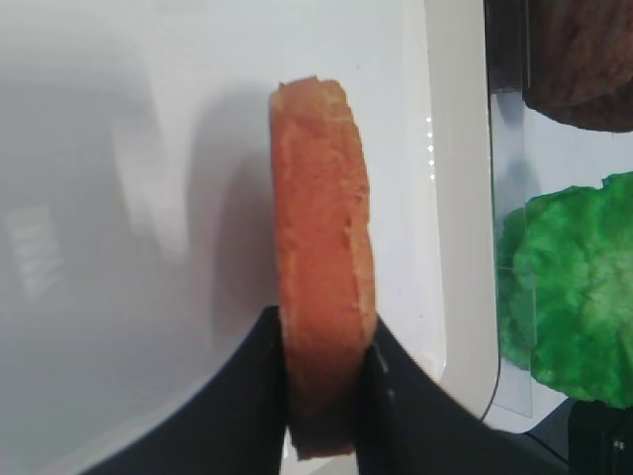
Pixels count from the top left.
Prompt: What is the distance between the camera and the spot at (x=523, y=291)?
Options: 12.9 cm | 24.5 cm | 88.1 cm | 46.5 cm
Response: 24.5 cm

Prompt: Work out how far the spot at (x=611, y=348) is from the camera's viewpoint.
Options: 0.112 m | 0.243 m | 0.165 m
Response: 0.243 m

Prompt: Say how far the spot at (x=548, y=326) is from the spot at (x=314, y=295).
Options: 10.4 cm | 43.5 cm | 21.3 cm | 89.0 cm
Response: 21.3 cm

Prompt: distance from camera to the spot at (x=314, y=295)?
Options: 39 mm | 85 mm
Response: 85 mm

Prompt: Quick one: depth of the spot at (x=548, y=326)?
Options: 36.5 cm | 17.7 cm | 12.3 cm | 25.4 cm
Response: 25.4 cm

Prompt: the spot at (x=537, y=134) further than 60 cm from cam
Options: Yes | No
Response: No

